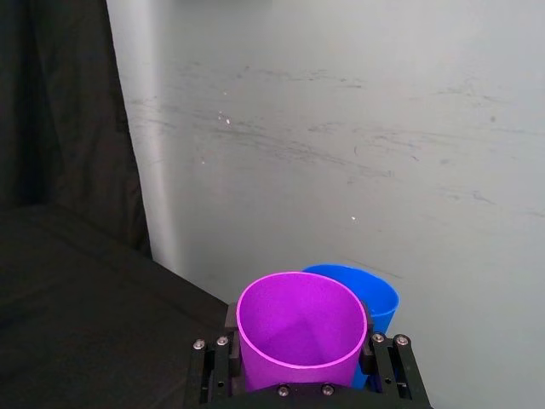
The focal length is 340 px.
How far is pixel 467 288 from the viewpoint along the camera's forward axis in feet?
1.79

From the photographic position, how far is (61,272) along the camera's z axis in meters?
0.51

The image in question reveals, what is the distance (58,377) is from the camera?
342 mm

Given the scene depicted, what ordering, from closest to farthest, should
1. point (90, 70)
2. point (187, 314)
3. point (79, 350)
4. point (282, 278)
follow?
1. point (282, 278)
2. point (79, 350)
3. point (187, 314)
4. point (90, 70)

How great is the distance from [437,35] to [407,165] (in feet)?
0.63

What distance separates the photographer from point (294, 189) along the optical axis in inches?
27.28

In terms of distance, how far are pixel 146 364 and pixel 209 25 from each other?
25.32 inches

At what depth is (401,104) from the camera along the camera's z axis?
52.2cm

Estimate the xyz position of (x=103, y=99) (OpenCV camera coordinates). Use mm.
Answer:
(-393, -247, 777)

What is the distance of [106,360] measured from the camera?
0.36m

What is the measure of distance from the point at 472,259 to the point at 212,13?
668 mm

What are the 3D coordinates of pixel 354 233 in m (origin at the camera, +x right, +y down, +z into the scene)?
(0.158, 0.054, 0.640)

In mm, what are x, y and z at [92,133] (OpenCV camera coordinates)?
(-425, -170, 788)

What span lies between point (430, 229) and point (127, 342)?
0.48 m

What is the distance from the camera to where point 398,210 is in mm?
576

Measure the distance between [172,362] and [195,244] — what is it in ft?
1.99

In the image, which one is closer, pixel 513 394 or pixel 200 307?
pixel 200 307

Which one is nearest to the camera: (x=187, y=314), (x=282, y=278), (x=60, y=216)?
(x=282, y=278)

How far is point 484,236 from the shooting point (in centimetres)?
50.7

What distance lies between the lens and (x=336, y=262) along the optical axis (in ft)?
2.25

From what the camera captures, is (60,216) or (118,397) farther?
(60,216)

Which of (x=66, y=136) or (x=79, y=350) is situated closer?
(x=79, y=350)

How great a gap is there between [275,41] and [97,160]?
511mm
